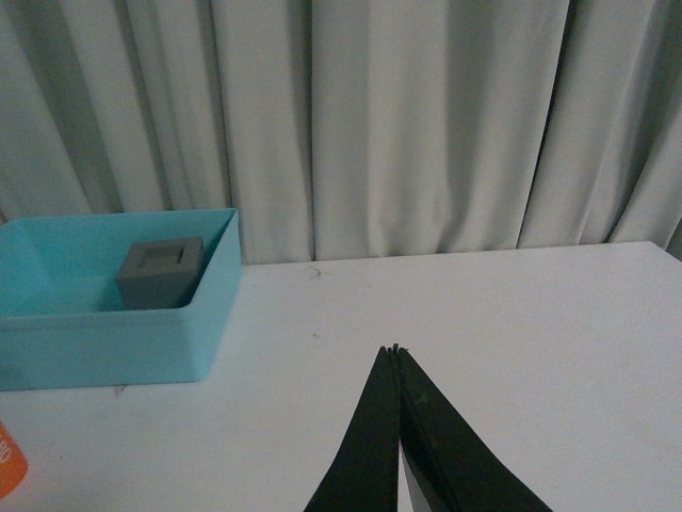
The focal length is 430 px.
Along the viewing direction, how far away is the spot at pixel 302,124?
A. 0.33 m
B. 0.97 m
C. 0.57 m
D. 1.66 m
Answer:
C
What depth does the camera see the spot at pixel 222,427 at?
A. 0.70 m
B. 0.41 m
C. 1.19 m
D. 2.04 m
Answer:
B
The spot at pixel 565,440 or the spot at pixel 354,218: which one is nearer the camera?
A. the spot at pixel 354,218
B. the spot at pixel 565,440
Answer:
B
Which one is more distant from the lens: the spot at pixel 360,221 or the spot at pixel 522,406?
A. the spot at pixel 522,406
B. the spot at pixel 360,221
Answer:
B
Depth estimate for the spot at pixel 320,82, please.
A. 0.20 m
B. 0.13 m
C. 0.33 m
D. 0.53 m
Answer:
D
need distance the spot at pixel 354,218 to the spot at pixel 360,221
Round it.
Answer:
0.01 m
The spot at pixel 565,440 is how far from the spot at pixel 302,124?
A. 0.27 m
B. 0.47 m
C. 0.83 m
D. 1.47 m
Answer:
B
